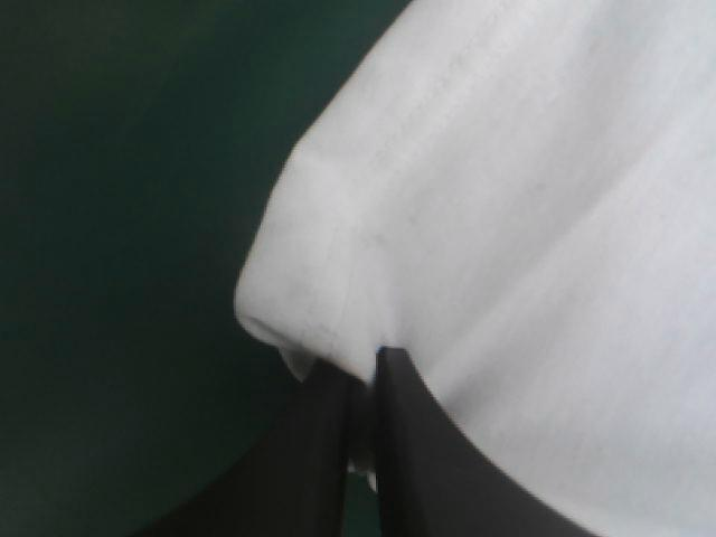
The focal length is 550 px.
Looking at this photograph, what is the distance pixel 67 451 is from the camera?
13.3 centimetres

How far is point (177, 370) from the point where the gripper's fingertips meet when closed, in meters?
0.042

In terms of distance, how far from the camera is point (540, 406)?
113 mm

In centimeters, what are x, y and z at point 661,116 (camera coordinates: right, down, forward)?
(6.0, -2.5, 10.9)

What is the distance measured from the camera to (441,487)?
0.230ft

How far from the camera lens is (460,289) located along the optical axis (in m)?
0.113

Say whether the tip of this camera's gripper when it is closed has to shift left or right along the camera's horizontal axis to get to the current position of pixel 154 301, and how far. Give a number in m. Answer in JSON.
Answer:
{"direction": "left", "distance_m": 0.046}

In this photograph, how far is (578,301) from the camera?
0.368 feet

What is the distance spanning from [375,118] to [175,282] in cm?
5.6

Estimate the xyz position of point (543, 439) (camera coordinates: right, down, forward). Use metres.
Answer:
(0.038, 0.040, 0.115)

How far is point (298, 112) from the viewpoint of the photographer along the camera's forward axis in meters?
0.111

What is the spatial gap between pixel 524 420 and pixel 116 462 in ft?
0.309

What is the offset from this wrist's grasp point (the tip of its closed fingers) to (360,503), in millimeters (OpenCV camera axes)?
(0, 27, 4)

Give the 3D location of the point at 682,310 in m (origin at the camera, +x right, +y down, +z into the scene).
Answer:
(0.065, 0.014, 0.111)

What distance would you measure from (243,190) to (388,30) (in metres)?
0.043

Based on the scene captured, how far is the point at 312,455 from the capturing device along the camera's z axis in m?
0.078

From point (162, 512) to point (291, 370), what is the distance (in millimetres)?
50

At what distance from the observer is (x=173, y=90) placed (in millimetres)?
113

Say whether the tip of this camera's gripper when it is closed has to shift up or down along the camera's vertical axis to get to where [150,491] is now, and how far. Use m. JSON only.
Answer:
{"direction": "down", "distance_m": 0.027}

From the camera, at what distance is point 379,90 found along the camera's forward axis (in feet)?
0.358

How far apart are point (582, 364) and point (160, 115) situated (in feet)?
0.328

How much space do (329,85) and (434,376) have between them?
63mm
